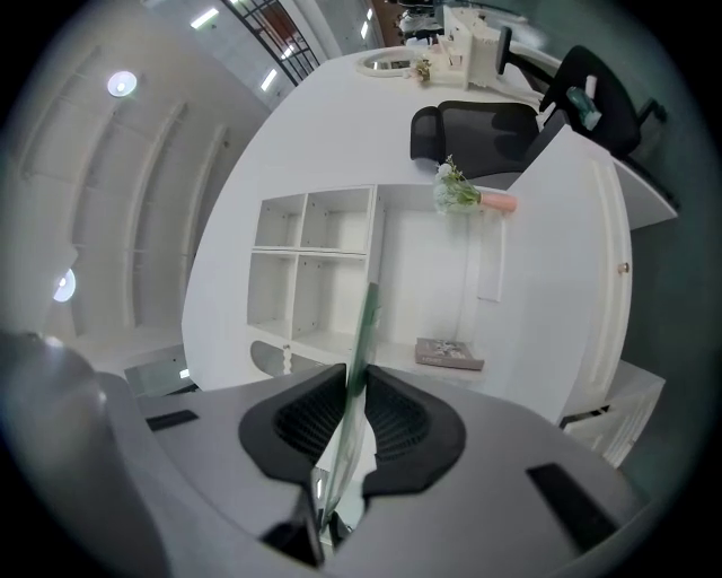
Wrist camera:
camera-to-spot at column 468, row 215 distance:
0.757 m
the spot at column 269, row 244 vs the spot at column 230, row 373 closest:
the spot at column 269, row 244
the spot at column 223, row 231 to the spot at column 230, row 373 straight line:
1.324 m
